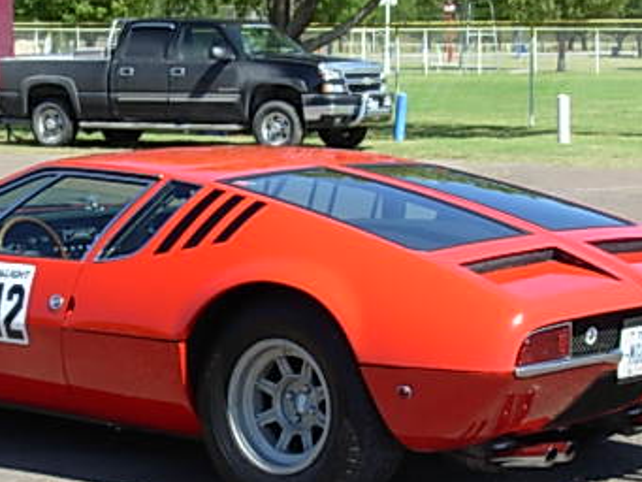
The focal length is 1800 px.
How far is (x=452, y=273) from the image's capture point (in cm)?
586

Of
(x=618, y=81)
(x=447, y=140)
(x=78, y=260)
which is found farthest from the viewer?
(x=618, y=81)

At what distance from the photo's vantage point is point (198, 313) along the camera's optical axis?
627 cm

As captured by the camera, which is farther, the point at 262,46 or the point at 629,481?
the point at 262,46

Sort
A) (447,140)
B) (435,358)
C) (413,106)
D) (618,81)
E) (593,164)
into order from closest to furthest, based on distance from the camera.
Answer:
(435,358)
(593,164)
(447,140)
(413,106)
(618,81)

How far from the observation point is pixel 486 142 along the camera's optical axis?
30117mm

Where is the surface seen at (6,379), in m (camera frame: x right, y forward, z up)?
(-1.22, 6.94, -0.54)

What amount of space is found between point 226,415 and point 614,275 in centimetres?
142

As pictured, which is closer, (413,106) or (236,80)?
(236,80)

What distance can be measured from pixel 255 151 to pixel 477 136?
25.0 meters

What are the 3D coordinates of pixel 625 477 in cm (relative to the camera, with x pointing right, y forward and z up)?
(116, 686, -90)

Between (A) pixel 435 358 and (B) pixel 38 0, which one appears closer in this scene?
(A) pixel 435 358

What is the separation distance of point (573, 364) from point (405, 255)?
2.14 feet

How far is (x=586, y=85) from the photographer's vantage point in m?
59.9

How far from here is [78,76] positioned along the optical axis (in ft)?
96.5

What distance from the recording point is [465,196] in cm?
683

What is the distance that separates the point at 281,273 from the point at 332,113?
834 inches

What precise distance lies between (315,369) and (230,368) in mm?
343

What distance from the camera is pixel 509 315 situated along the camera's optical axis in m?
5.70

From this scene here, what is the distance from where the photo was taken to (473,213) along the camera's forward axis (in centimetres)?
656

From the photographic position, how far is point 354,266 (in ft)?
19.6

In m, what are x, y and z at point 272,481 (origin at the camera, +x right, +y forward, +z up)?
(-0.17, 6.14, -0.82)

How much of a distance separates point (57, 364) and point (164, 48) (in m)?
22.3
